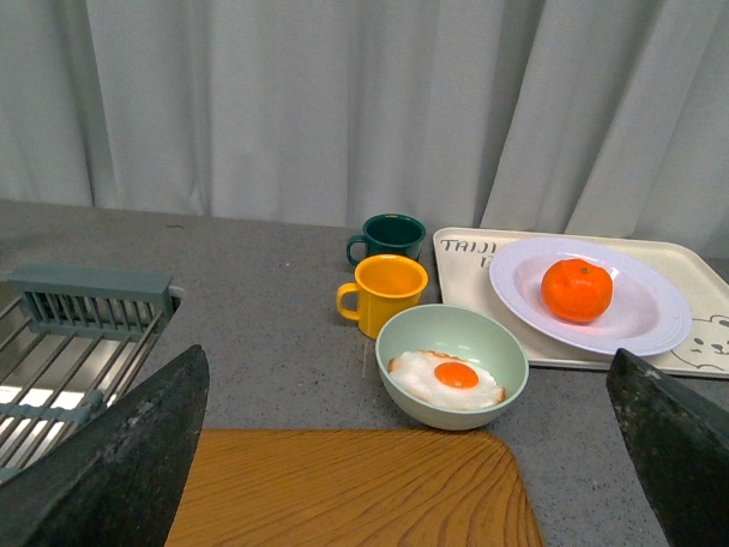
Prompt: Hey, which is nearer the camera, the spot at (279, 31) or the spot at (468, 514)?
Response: the spot at (468, 514)

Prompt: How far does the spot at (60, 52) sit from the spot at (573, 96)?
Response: 66.6 cm

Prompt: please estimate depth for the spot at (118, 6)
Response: 56.6 cm

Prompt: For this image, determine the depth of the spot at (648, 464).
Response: 8.6 cm

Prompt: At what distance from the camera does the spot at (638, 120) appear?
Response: 59.9 cm

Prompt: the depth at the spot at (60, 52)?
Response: 62.0 cm

